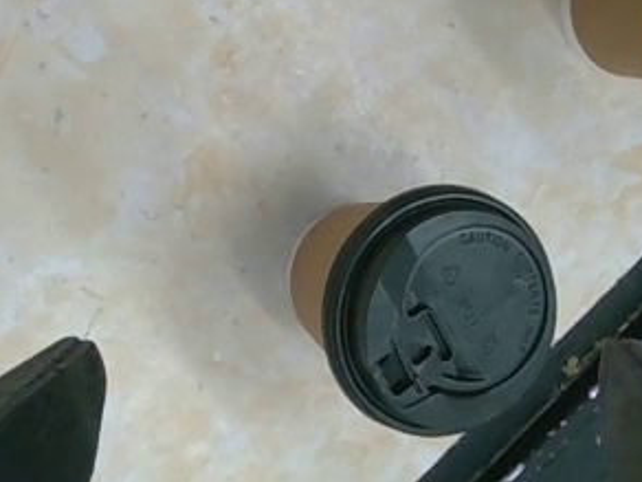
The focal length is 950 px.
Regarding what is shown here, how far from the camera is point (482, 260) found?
1.086ft

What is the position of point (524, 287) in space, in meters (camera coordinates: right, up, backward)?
(0.073, -0.017, -0.339)

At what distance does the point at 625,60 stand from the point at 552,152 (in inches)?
2.35

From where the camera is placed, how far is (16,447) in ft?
0.362

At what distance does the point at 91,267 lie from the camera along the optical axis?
1.256 ft

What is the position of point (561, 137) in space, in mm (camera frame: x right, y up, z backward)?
(116, 50, -453)

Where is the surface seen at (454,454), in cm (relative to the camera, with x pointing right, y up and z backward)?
(6.4, -10.3, -45.7)

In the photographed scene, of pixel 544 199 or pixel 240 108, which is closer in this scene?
pixel 240 108

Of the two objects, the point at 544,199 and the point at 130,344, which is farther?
the point at 544,199

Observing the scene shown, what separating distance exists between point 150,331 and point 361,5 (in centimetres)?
16.5

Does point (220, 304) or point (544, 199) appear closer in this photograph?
point (220, 304)

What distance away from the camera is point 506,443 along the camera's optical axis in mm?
471

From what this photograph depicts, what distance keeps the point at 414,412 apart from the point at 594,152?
0.198 meters

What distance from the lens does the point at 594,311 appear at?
48.2cm

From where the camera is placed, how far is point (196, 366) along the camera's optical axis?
40.3 centimetres

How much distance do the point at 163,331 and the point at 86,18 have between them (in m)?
0.129

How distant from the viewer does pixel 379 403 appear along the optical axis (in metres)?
0.330

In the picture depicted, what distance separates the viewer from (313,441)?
1.398ft

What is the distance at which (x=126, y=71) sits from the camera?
378 mm

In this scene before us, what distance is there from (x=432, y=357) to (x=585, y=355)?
190 millimetres

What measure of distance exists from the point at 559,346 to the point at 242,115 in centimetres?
20.1
